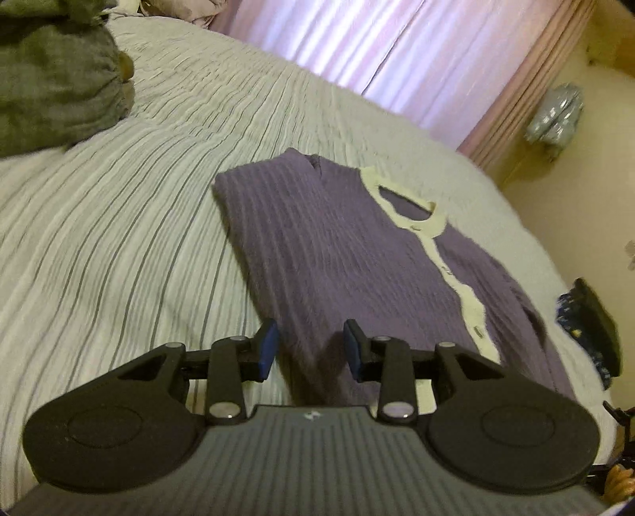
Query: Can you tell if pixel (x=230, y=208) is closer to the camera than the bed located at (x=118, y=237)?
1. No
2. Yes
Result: 1.
